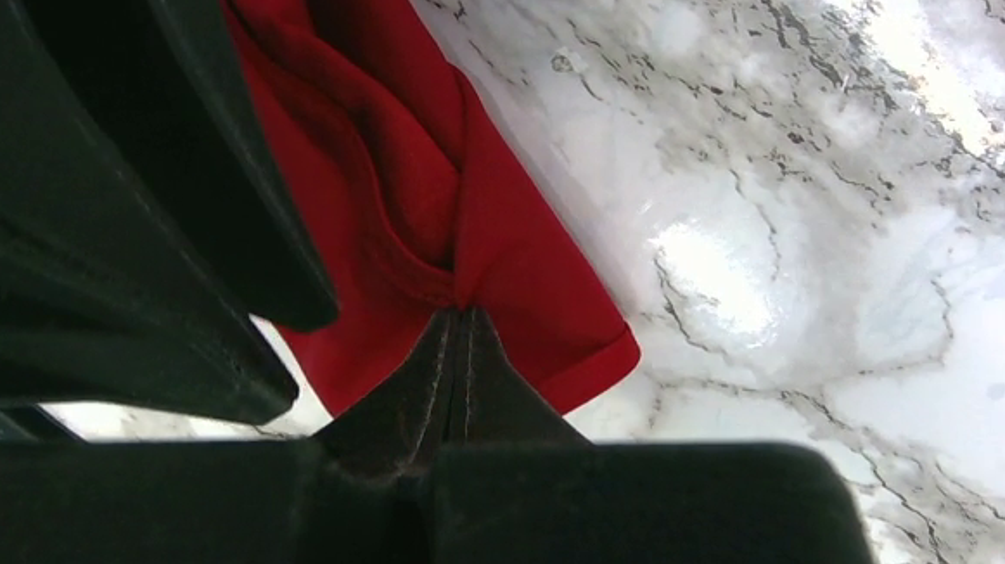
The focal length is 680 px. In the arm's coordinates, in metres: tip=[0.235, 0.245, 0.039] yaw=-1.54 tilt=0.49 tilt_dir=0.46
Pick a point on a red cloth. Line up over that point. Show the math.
Red cloth: pixel (426, 215)
Going straight down, the gripper lands at: (488, 272)
Offset right in the picture ≈ -0.009 m
Offset up in the picture ≈ 0.022 m
Picture right, in the arm's axes = (cos(yaw), sin(yaw)) = (cos(-1.54), sin(-1.54)) = (0.031, -1.000)
Picture up, in the arm's axes = (-sin(yaw), cos(yaw)) = (1.000, 0.031)
Move = offset right × picture right + offset up × picture up = -0.009 × (0.031, -1.000) + 0.022 × (1.000, 0.031) = (0.022, 0.010) m
Target = tip + move = (0.235, 0.245) + (0.022, 0.010) = (0.257, 0.255) m
Distance to move = √(0.022² + 0.010²) = 0.024 m
Lined up to begin with (within 0.02 m)? 0.024 ≥ 0.02, so no
